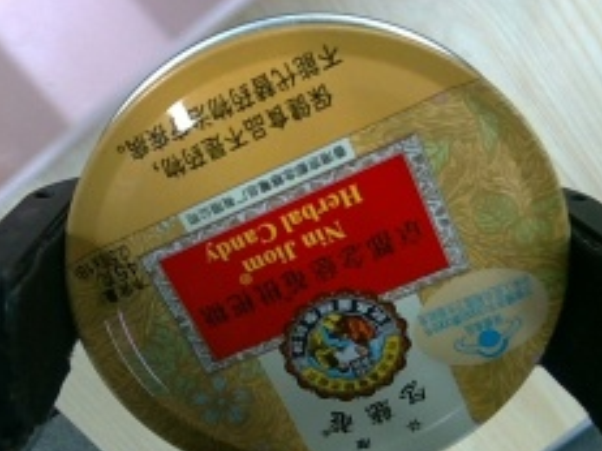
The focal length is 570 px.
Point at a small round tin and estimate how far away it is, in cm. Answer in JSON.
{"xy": [316, 230], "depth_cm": 6.8}
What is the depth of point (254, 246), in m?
0.07
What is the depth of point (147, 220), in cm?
6.8
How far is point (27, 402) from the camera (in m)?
0.07
